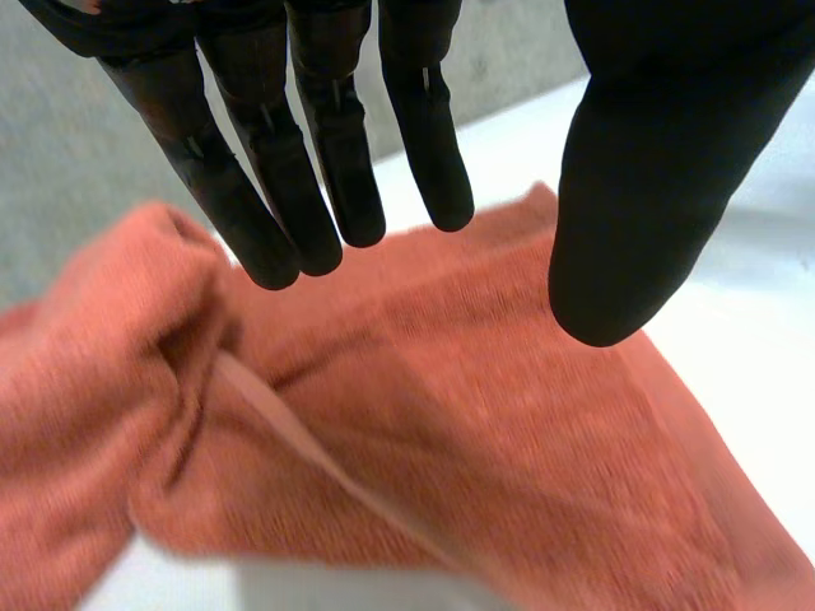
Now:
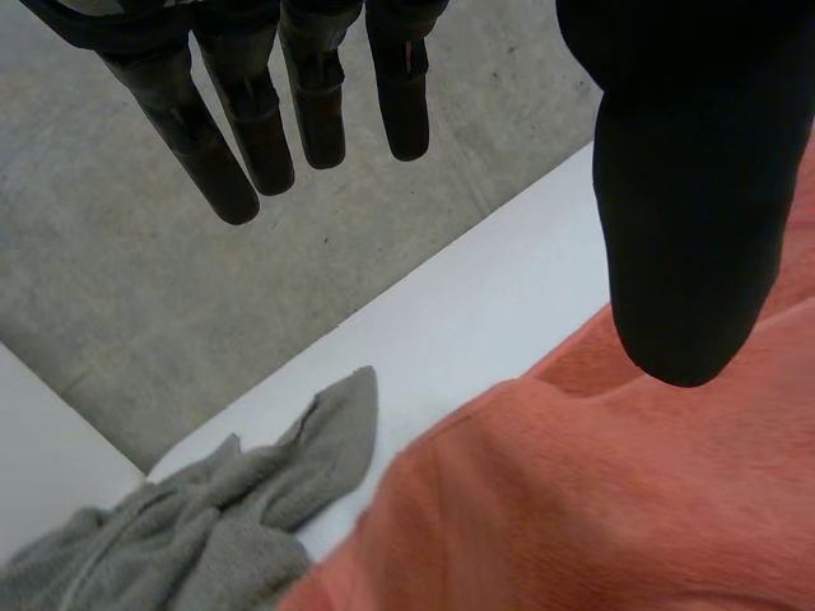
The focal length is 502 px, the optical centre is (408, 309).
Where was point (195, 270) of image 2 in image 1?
[38, 163]
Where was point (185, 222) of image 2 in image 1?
[33, 107]
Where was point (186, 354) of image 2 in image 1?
[13, 252]
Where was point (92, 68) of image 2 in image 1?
out of view
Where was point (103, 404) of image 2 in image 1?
out of view
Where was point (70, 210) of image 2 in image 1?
out of view
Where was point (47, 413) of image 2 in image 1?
out of view
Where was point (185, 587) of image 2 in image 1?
out of view
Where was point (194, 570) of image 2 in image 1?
out of view
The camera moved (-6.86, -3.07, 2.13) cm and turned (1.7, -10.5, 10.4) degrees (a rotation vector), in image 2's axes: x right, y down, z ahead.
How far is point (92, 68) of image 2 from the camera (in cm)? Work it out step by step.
Match in image 1: out of view, so can't triangulate
Depth ~ 52.0 cm
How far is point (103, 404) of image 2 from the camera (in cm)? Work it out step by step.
Match in image 1: out of view, so can't triangulate
Depth ~ 60.1 cm
